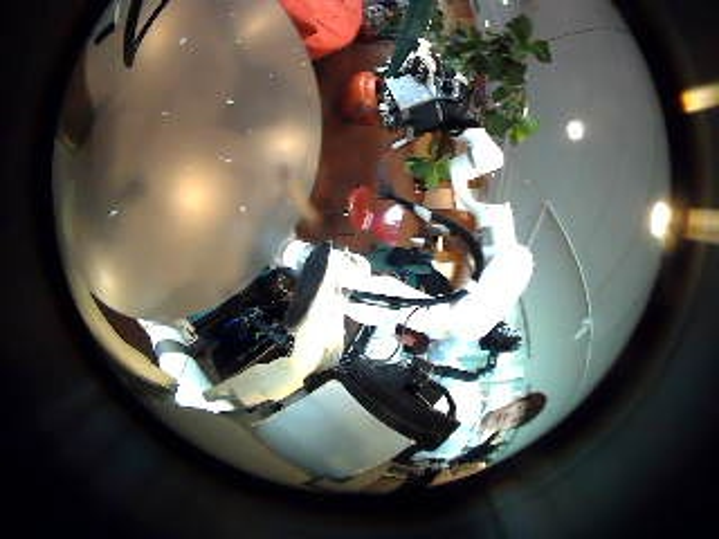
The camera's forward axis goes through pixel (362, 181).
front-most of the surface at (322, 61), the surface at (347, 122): the surface at (322, 61)
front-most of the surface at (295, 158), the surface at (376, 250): the surface at (295, 158)
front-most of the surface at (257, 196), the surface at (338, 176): the surface at (257, 196)
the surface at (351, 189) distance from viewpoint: 7.6 feet
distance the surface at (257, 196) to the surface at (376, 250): 8.7 feet
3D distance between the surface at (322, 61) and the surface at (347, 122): 2.7 feet
